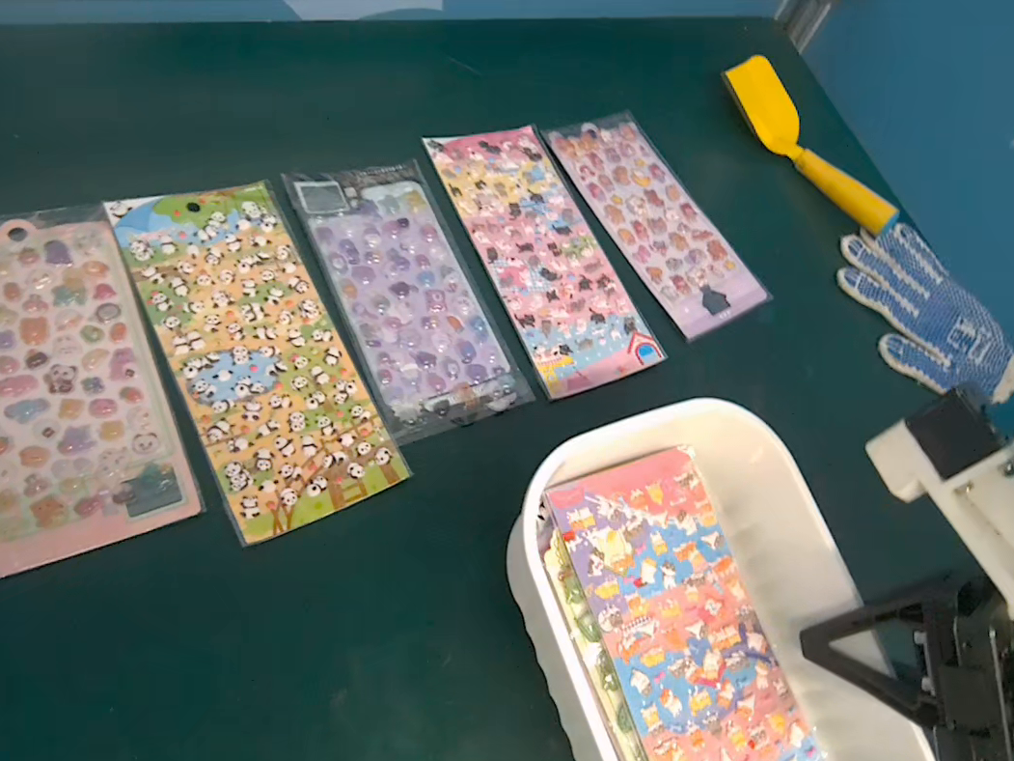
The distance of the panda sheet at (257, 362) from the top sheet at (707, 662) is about 30 centimetres.
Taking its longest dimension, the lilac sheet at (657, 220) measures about 20 centimetres.
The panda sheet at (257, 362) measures 9 centimetres across.
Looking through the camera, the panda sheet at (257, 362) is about 38 centimetres away.
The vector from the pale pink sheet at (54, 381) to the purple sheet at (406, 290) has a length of 20 centimetres.
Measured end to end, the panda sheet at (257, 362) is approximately 21 centimetres.
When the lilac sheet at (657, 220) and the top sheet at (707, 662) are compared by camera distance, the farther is the lilac sheet.
